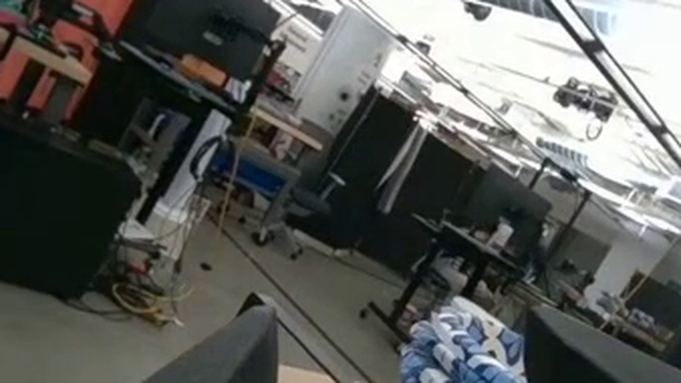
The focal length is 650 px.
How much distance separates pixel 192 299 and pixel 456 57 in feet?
11.16

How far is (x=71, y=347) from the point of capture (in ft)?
7.82

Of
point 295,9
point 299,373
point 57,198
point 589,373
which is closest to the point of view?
point 589,373

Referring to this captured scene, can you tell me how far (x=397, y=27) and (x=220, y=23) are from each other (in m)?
2.98

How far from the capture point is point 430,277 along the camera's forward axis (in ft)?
17.09

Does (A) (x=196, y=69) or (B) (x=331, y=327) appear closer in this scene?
(A) (x=196, y=69)

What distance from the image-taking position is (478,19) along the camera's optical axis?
226.82 inches

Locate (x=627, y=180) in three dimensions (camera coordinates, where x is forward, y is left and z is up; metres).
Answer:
(5.393, -2.380, 0.089)

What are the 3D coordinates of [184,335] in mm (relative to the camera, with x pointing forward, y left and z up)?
(3050, 735, -680)

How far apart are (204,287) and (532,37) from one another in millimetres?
3641

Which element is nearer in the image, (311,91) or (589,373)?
(589,373)

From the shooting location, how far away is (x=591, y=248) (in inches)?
206.75

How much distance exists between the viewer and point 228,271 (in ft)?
14.44

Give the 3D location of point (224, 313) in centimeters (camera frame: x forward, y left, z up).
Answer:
(365.7, 65.3, -68.9)

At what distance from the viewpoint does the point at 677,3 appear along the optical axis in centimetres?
456.2

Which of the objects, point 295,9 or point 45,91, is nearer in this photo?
point 45,91

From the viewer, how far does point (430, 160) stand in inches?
226.43

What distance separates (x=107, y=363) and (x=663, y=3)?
4.29 meters

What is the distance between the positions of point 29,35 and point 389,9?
12.111ft

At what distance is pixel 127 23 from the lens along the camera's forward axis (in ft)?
10.22

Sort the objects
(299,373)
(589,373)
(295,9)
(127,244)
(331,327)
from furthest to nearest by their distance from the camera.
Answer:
(295,9)
(331,327)
(127,244)
(299,373)
(589,373)

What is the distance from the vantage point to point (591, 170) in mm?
5495

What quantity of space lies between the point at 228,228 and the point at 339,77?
1.62 meters
